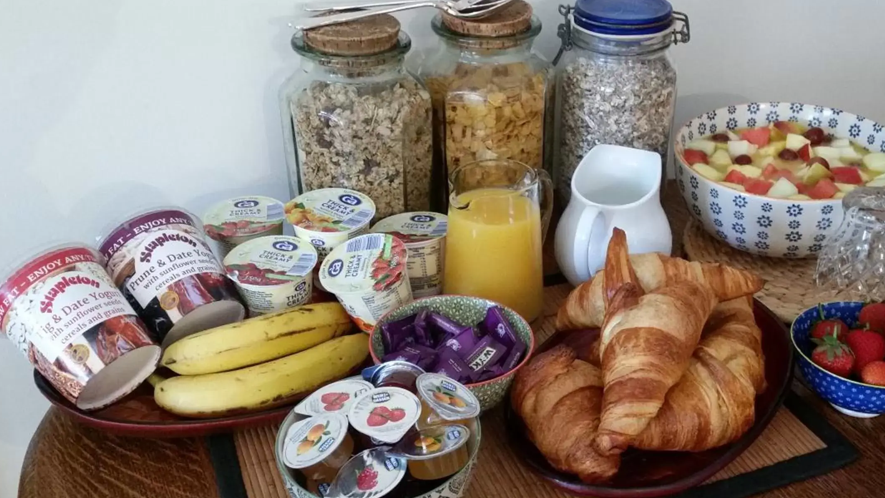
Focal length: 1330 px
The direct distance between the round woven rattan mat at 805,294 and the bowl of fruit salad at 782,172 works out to 11.2 cm.
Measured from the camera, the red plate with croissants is 91.5 cm away.
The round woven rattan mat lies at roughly 115.1 cm from the camera.
